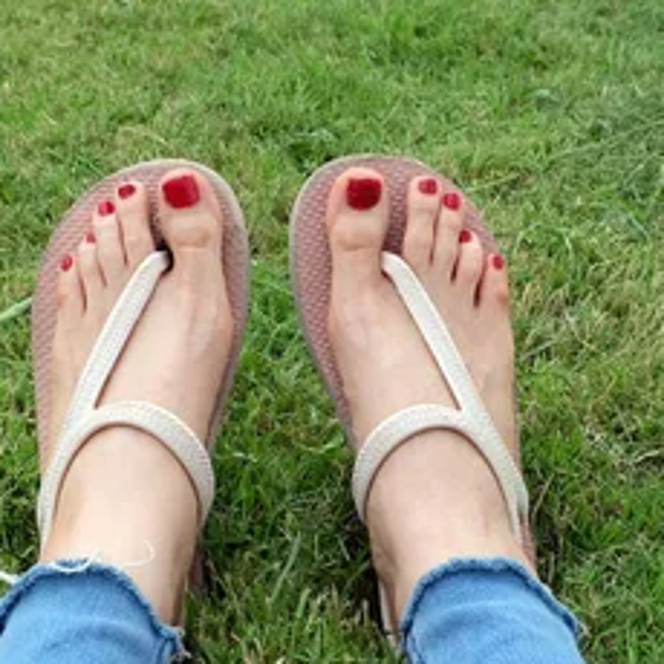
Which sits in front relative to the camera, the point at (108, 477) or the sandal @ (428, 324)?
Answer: point at (108, 477)
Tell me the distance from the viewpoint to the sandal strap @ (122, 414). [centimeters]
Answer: 65.8
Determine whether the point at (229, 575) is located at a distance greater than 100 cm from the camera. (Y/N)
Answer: N.
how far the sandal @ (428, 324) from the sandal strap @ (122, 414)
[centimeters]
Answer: 15.4
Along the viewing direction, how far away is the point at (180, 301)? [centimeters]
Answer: 74.5
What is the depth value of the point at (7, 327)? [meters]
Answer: 0.790
